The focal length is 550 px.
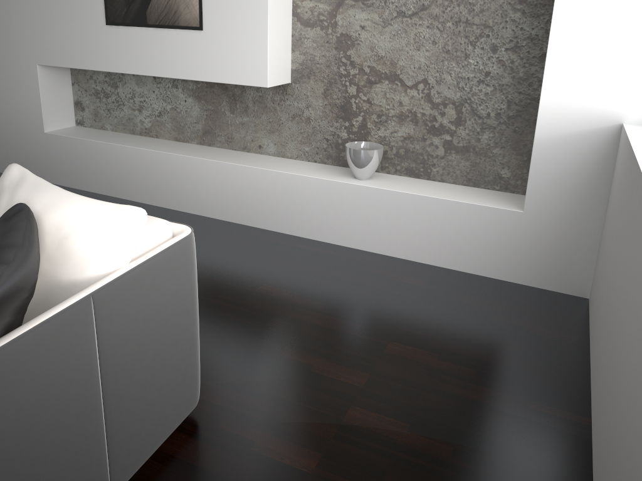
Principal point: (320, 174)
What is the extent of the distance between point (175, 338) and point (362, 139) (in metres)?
1.93

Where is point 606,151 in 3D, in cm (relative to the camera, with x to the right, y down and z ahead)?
(129, -10, 250)

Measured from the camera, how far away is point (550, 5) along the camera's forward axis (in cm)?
270

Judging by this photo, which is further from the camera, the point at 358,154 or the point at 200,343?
the point at 358,154

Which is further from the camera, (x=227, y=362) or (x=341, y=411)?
(x=227, y=362)

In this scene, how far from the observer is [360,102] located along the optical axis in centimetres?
323

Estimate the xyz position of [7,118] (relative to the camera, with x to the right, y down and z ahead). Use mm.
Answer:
(-2344, -422, 4133)

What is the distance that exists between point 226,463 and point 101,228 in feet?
2.66

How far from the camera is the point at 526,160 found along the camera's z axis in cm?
292

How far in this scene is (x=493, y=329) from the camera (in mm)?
2401

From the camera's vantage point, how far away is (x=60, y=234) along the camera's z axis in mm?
1408

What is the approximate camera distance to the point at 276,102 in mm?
3464

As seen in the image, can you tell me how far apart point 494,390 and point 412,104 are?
5.30 feet

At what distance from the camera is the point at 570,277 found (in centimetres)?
270

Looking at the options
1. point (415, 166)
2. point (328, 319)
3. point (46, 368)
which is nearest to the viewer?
point (46, 368)

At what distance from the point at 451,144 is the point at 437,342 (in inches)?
46.9

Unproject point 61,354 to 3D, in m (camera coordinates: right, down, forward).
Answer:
(-0.57, 0.39, 1.21)

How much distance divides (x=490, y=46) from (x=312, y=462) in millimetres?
2142

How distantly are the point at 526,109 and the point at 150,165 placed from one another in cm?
236

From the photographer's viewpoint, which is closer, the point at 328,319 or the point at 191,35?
the point at 328,319

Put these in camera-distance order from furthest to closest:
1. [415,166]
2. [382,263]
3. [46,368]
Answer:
[415,166], [382,263], [46,368]

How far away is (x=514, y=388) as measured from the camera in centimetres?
202

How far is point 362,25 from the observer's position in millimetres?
3112
